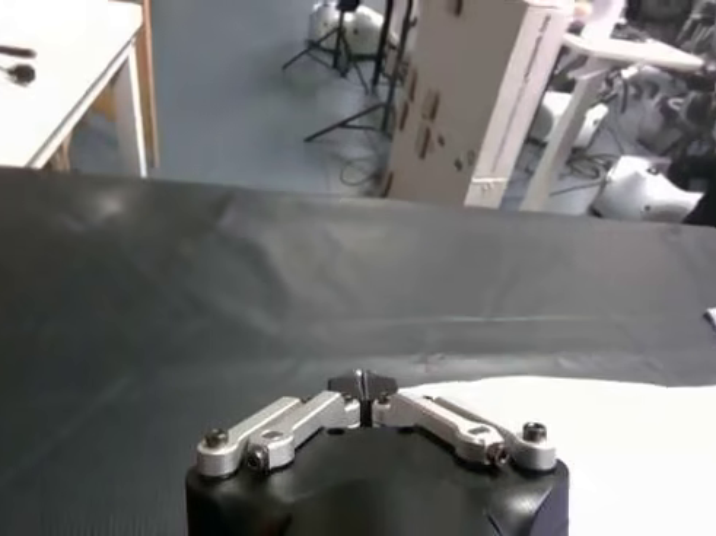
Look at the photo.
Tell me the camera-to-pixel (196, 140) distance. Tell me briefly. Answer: The distance between the lens and pixel (196, 140) is 2.12 m.
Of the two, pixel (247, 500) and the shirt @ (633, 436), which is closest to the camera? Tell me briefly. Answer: Of pixel (247, 500) and the shirt @ (633, 436), the camera is closer to pixel (247, 500).
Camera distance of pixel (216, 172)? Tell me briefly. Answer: Pixel (216, 172) has a depth from the camera of 1.94 m.
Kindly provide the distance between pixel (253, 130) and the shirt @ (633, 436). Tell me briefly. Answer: Taking depth into account, pixel (253, 130) and the shirt @ (633, 436) are 2.24 m apart.
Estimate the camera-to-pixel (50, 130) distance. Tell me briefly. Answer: The distance from the camera to pixel (50, 130) is 0.49 m.
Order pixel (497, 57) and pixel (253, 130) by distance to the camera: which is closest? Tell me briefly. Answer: Between pixel (497, 57) and pixel (253, 130), the lens is nearest to pixel (497, 57).
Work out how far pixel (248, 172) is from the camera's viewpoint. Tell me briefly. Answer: In this image, the depth of pixel (248, 172) is roughly 1.98 m.
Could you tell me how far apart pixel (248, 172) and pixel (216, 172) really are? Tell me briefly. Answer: The estimated distance from pixel (216, 172) to pixel (248, 172) is 0.13 m.
